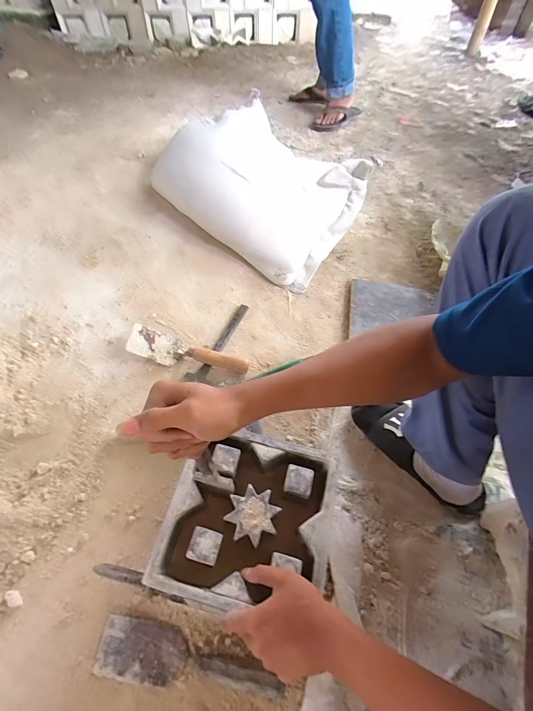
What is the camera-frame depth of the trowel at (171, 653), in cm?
46.7
